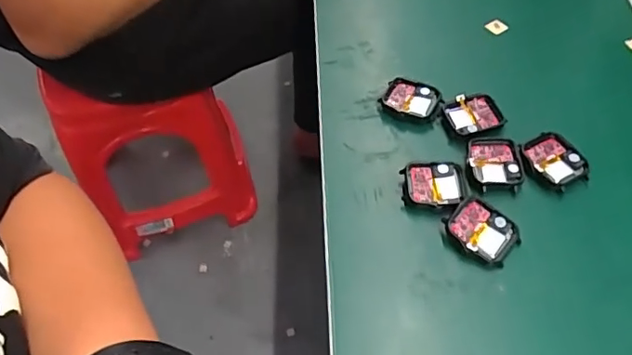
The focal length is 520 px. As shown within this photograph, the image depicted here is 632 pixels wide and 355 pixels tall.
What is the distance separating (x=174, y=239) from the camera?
3.862 feet

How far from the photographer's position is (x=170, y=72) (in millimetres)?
740

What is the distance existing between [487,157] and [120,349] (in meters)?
0.282

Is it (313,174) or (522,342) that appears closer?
(522,342)

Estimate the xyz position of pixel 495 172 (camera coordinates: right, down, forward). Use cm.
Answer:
(13.2, -0.4, 38.5)

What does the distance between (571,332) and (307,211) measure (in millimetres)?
918

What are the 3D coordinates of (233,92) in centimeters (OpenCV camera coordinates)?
(-18.5, -19.1, 117.6)

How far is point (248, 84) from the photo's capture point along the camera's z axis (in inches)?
47.08

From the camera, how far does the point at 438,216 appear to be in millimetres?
368

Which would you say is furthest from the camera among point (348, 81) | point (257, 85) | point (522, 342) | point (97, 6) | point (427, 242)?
point (257, 85)

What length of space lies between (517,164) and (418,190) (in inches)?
3.01

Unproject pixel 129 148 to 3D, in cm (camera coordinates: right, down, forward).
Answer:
(-46.3, -7.3, 130.0)

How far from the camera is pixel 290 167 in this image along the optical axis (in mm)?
1248

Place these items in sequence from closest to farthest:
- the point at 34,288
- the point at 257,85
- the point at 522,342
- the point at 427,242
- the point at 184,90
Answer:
the point at 34,288, the point at 522,342, the point at 427,242, the point at 184,90, the point at 257,85

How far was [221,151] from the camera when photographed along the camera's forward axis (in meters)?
1.091

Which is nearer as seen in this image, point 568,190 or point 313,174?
point 568,190

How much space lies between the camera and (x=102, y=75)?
0.748 meters

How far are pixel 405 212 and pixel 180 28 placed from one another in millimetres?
439

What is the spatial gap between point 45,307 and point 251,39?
0.501m

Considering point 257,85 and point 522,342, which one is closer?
point 522,342

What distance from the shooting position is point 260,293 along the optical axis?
1166 millimetres

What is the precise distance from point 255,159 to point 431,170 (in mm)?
885

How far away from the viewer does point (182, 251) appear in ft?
3.851
